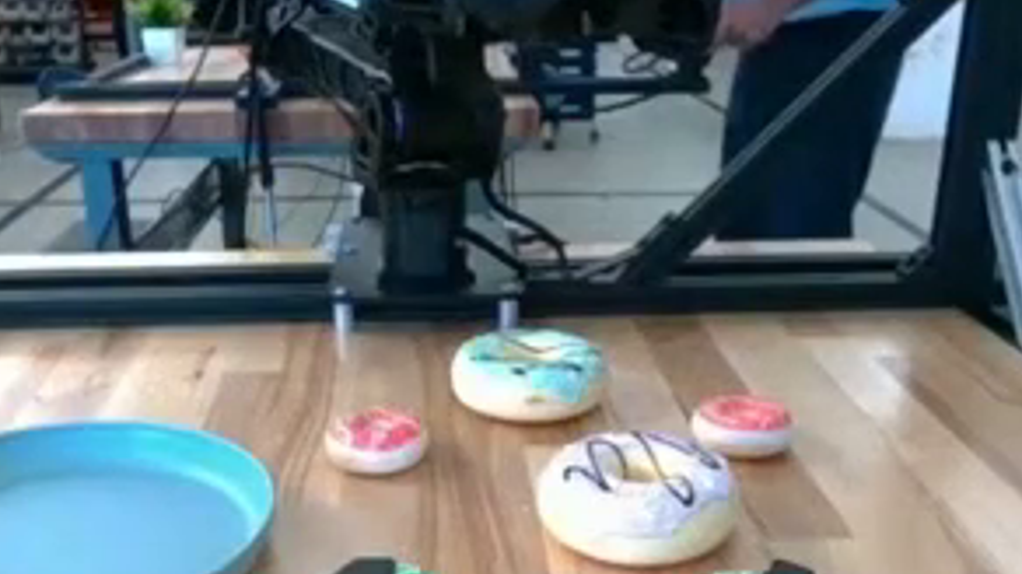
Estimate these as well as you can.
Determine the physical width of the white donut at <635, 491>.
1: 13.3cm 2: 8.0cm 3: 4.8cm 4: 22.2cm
2

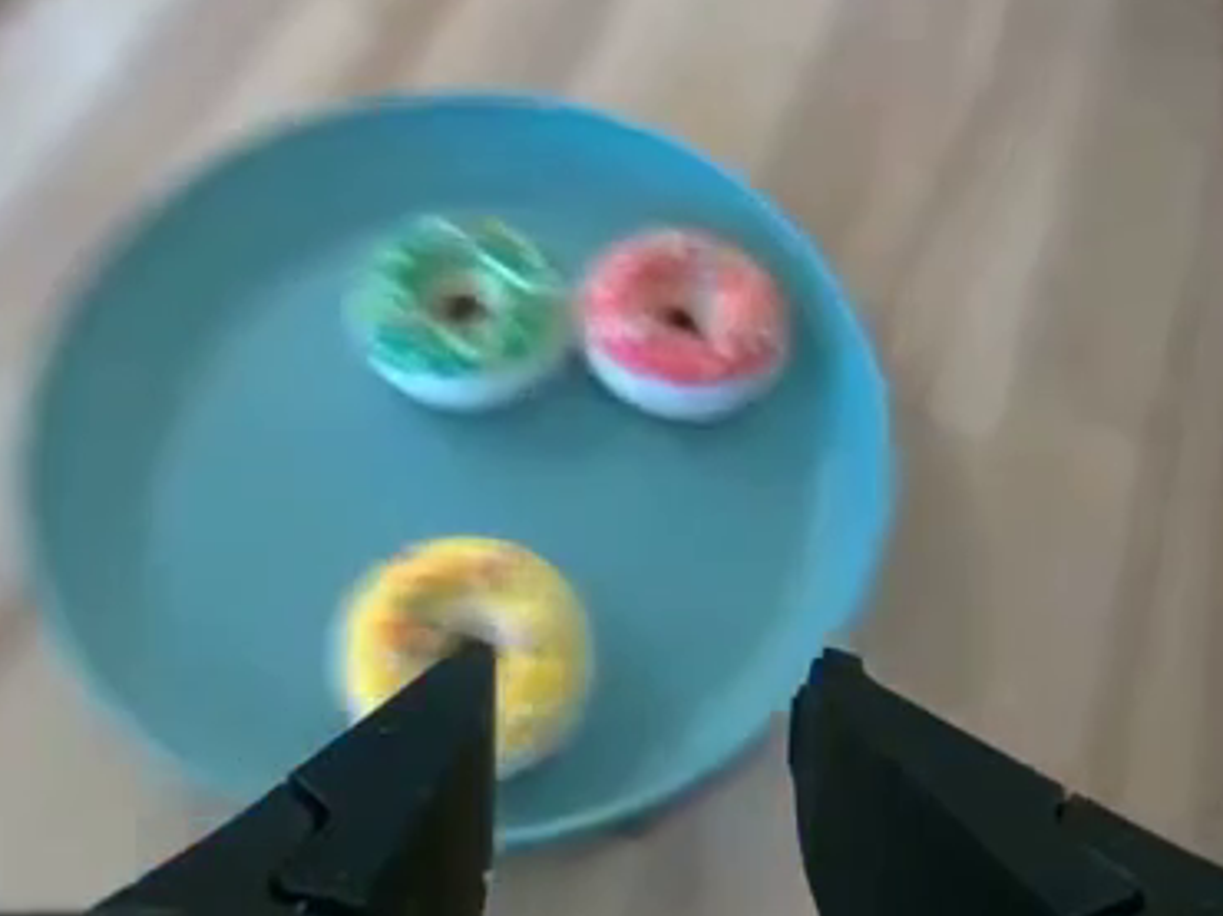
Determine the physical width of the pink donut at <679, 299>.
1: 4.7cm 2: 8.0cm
1

